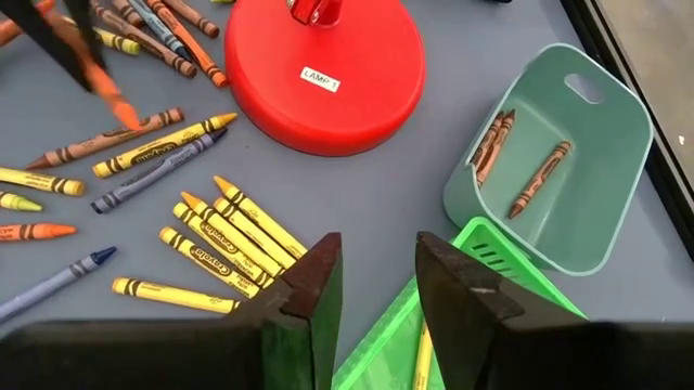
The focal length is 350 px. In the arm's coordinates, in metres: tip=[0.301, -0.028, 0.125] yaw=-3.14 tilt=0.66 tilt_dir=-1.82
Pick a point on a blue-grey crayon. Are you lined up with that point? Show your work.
Blue-grey crayon: at (145, 179)
Where the gripper would land if lowered vertically: (325, 276)
Offset right in the image ≈ -0.116 m
Offset up in the image ≈ 0.055 m
Image right, in the arm's axes = (cos(yaw), sin(yaw)) = (cos(-3.14), sin(-3.14)) = (-1.000, -0.002)
Image up, in the arm's axes = (-sin(yaw), cos(yaw)) = (0.002, -1.000)
Move = offset right * image right + offset up * image up = -0.116 * (-1.000, -0.002) + 0.055 * (0.002, -1.000) = (0.116, -0.055) m
New position = tip + move = (0.301, -0.028) + (0.116, -0.055) = (0.417, -0.083) m
Length of the move = sqrt(0.116^2 + (-0.055)^2) = 0.128 m
Lined up (within 0.02 m)? 0.128 >= 0.02, so no
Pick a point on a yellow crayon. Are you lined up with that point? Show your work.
Yellow crayon: at (163, 145)
Where the gripper would land if lowered vertically: (325, 276)
Offset right in the image ≈ -0.108 m
Offset up in the image ≈ 0.078 m
Image right, in the arm's axes = (cos(yaw), sin(yaw)) = (cos(-3.14), sin(-3.14)) = (-1.000, -0.002)
Image up, in the arm's axes = (-sin(yaw), cos(yaw)) = (0.002, -1.000)
Move = offset right * image right + offset up * image up = -0.108 * (-1.000, -0.002) + 0.078 * (0.002, -1.000) = (0.108, -0.078) m
New position = tip + move = (0.301, -0.028) + (0.108, -0.078) = (0.409, -0.106) m
Length of the move = sqrt(0.108^2 + (-0.078)^2) = 0.133 m
Lined up (within 0.02 m)? 0.133 >= 0.02, so no
